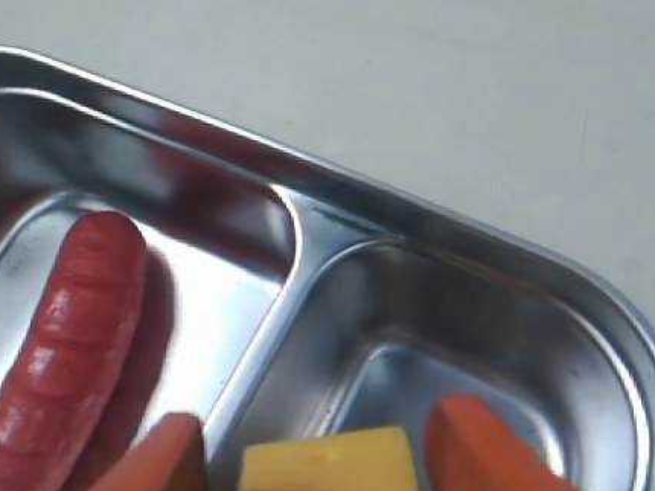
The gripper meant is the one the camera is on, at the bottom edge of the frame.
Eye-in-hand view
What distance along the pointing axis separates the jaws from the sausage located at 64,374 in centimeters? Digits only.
8.0
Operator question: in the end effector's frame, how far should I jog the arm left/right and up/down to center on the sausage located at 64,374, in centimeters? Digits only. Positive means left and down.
[6.9, 2.7]
